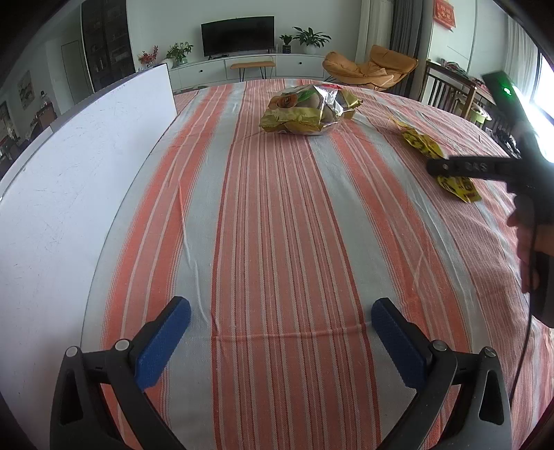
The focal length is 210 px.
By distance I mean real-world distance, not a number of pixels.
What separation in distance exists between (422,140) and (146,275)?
0.32 m

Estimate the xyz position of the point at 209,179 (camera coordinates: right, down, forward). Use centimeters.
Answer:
(-6.2, -5.3, 17.7)

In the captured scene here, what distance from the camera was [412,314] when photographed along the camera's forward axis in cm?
10.6

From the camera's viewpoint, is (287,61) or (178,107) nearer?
(178,107)

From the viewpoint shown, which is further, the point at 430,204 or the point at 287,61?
the point at 287,61

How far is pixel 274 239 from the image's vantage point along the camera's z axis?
0.457 ft

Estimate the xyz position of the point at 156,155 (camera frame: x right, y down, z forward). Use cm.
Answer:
(-14.6, -9.9, 21.0)

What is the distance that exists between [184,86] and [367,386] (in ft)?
9.76

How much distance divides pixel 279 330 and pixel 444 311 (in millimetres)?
109

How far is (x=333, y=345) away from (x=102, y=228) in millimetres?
186

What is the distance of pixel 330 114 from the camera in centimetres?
19.6

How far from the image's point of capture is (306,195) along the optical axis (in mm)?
164

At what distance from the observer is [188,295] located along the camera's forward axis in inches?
4.54

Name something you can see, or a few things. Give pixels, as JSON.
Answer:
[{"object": "white board", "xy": [69, 194]}]

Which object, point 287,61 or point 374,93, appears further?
point 287,61

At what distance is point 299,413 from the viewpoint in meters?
0.08

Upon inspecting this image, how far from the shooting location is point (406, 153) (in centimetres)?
21.4

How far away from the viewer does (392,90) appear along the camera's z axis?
5.742ft
